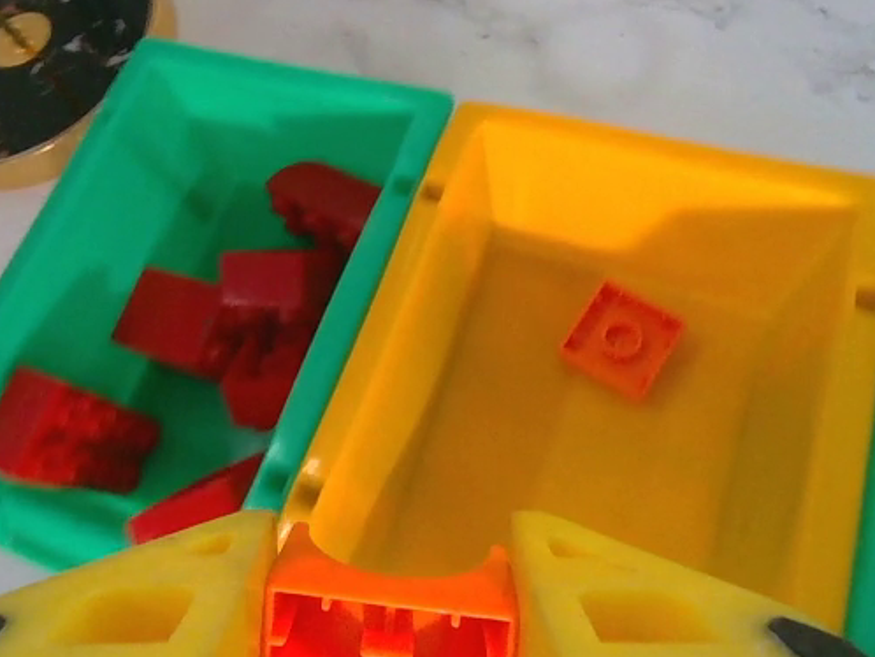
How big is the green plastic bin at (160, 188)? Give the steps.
Physical size ≈ 18.2 cm
Opposite edges: (53, 566), (278, 65)
Apparent size = √((278 - 53)² + (566 - 65)²) = 549 px
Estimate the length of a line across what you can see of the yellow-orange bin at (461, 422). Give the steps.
Physical size ≈ 12.0 cm
Opposite edges: (364, 327), (874, 404)
Apparent size = √((874 - 364)² + (404 - 327)²) = 516 px
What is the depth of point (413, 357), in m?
0.203
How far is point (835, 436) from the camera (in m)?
0.153
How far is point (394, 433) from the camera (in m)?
0.205
